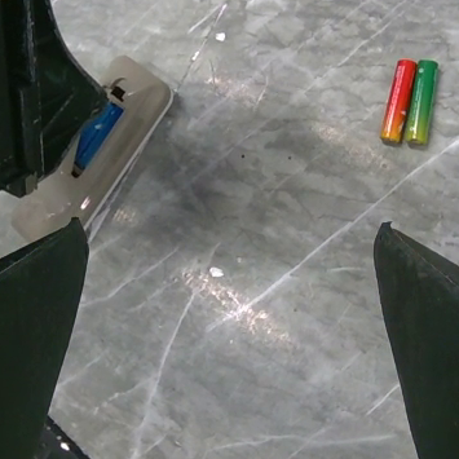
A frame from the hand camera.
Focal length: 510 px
Q1. If this image were projected onto a see-through screen, is the batteries at pixel [402, 102] on the left or right for viewers on the projector's side?
A1. Right

Q2. Of two statements, 'the batteries at pixel [402, 102] is left of the centre' and 'the batteries at pixel [402, 102] is right of the centre', which is false, the second or the first?
A2. The first

